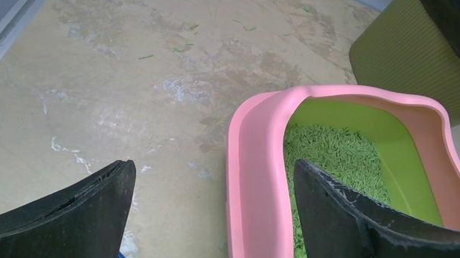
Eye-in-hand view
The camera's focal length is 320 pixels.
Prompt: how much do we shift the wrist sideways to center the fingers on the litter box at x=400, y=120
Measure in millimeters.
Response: Right: 230 mm.

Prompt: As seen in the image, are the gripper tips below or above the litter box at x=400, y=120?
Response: Below.

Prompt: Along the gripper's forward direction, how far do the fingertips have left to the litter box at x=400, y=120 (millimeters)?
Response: 192 mm.

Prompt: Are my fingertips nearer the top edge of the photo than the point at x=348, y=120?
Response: No.

